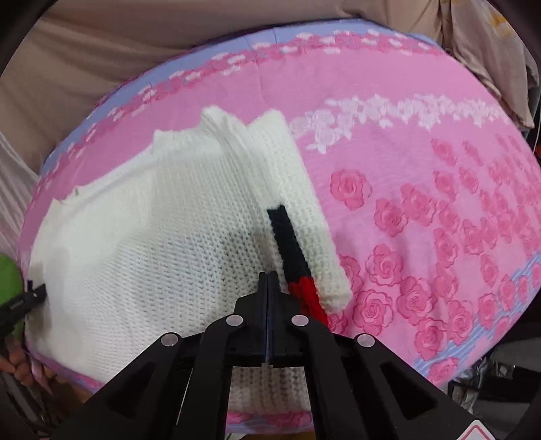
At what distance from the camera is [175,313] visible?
0.115 meters

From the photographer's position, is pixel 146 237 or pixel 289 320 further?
pixel 146 237

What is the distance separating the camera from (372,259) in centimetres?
13.5

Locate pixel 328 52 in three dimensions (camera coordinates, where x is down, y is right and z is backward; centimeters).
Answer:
(-31.1, 10.2, -26.8)

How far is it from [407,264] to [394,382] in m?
0.102

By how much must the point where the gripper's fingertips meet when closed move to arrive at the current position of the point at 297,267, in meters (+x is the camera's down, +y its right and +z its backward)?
(-0.015, 0.013, 0.019)

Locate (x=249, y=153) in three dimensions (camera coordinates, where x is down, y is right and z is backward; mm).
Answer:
(-52, -16, -141)

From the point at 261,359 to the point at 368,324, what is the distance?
89 mm

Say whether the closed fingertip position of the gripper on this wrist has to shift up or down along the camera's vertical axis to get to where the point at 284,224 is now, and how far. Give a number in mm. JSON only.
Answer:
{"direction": "up", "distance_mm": 38}

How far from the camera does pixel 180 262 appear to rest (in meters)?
0.125

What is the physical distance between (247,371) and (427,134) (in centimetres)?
27.2

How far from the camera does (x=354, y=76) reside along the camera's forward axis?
8.84 inches

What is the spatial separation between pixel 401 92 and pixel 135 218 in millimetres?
342

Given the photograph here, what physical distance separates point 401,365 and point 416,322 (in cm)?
8.5

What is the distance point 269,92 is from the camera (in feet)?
0.752

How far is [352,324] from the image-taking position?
0.120 m

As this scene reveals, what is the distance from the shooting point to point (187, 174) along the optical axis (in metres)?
0.150

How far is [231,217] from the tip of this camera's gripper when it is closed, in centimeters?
5.0

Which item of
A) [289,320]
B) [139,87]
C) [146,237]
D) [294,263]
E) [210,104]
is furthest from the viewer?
[139,87]

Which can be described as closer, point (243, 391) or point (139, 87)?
point (243, 391)

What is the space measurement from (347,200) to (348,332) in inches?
3.84

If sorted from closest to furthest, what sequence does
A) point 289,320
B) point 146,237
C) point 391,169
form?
point 289,320, point 146,237, point 391,169

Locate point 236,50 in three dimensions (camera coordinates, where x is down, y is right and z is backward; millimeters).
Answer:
(-373, -75, -325)

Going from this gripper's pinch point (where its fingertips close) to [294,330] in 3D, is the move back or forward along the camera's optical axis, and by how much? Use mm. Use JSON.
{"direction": "back", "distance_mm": 57}

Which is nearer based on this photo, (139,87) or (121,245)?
(121,245)

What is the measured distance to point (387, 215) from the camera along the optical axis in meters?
0.145

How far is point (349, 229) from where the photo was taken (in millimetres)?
147
